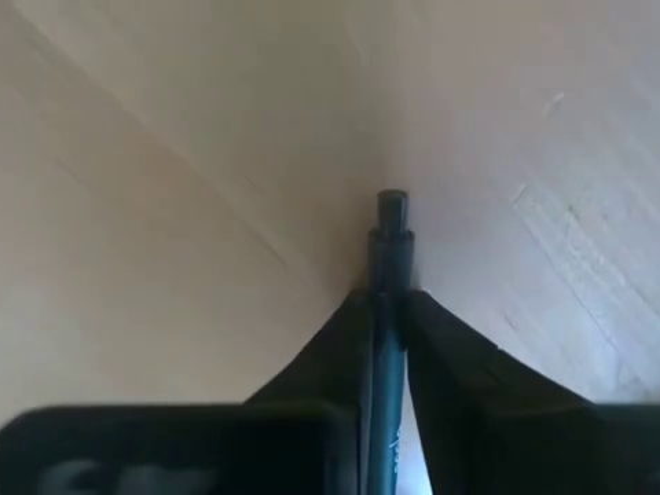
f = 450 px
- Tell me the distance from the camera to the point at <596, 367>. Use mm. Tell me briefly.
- Roughly 105 mm.
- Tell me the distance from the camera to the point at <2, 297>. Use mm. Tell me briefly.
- Roughly 90 mm.
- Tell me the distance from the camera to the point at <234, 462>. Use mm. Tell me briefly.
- Roughly 35 mm.
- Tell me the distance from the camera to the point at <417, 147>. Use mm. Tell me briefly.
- Roughly 79 mm.
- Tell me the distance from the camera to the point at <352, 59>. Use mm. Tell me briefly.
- Roughly 72 mm.
